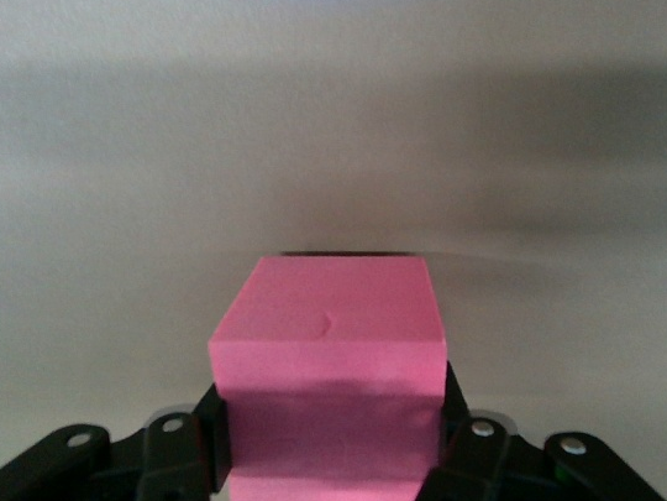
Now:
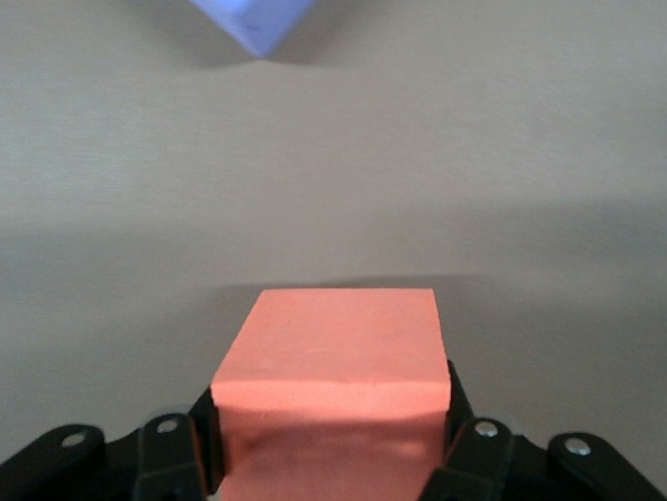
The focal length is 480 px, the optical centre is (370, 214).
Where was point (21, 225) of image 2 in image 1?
out of view
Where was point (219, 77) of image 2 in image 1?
out of view
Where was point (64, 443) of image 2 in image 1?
on the gripper
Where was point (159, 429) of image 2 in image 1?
on the gripper
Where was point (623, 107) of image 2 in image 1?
out of view
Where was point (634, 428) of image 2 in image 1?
[566, 17]
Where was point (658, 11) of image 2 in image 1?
out of view
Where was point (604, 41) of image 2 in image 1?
out of view
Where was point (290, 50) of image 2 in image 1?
out of view
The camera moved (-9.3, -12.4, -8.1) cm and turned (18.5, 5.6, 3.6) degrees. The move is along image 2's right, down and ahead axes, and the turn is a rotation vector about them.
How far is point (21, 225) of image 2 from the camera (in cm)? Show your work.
In image 1: out of view, so can't triangulate
Estimated depth ≈ 21.8 cm
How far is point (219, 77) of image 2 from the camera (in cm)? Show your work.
In image 1: out of view, so can't triangulate
Estimated depth ≈ 22.0 cm
